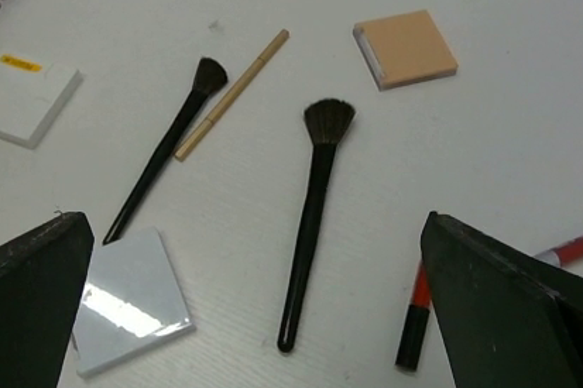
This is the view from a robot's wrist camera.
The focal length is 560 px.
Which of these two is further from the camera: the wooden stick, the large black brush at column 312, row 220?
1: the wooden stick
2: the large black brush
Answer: 1: the wooden stick
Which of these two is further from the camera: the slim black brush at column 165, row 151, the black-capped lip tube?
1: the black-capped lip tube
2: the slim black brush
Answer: 2: the slim black brush
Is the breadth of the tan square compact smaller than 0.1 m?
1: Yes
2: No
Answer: 1: Yes
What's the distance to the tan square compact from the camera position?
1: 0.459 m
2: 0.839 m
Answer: 1: 0.459 m
